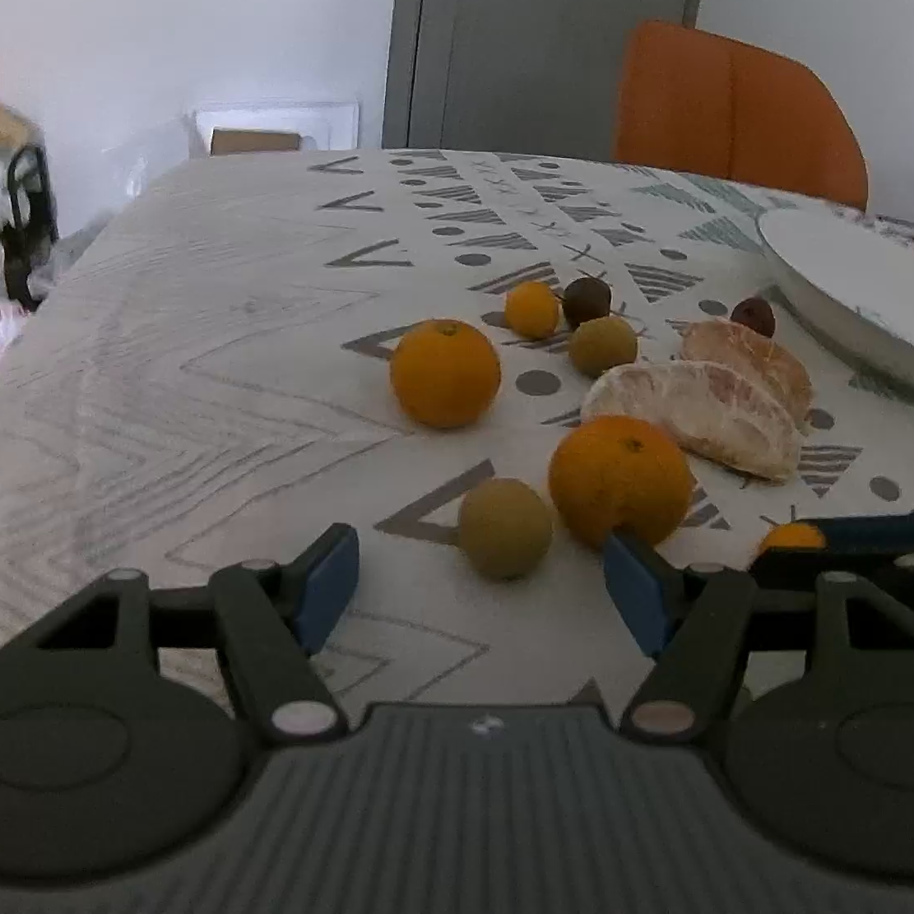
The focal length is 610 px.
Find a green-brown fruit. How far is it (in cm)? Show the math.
Location: (506, 528)
Opposite edges: (501, 581), (510, 479)
Size in pixels = √((510 − 501)² + (581 − 479)²) = 102 px
True size ≈ 2.8 cm
Distance = focal length × true size ÷ size in pixels = 610 × 2.8 ÷ 102 = 16.7 cm
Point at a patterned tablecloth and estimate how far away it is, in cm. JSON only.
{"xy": [204, 339], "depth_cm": 23.4}
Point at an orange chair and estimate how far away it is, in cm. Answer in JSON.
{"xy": [735, 109], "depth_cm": 80.2}
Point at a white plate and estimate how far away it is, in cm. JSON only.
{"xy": [895, 306], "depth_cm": 36.2}
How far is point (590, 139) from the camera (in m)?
1.712
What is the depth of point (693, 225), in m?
0.420
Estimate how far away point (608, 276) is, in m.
0.325
